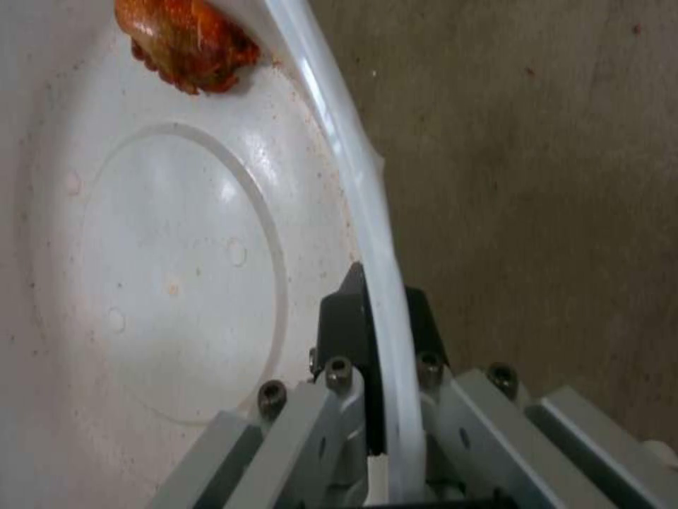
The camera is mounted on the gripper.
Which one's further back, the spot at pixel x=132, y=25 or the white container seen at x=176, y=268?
That would be the white container seen at x=176, y=268.
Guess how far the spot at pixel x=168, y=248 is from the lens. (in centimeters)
About 19.4 cm.
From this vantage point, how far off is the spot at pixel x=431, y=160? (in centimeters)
Somewhere near 70.0 cm.
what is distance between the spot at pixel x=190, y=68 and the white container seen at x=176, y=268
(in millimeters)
I get 82 mm.
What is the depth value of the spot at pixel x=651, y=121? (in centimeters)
About 58.7 cm from the camera.
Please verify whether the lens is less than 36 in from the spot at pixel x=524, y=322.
Yep.
